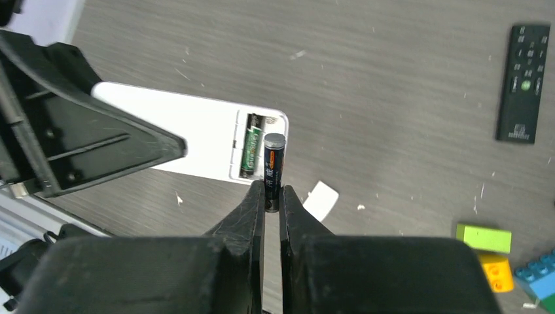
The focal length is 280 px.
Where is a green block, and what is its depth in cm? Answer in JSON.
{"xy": [486, 239], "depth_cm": 33.4}
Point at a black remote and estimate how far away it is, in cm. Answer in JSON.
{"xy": [519, 108], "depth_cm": 34.4}
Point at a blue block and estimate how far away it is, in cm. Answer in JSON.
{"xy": [535, 276], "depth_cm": 32.2}
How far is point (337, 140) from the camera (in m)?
0.403
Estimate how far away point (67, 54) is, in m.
0.203
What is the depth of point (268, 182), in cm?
13.5
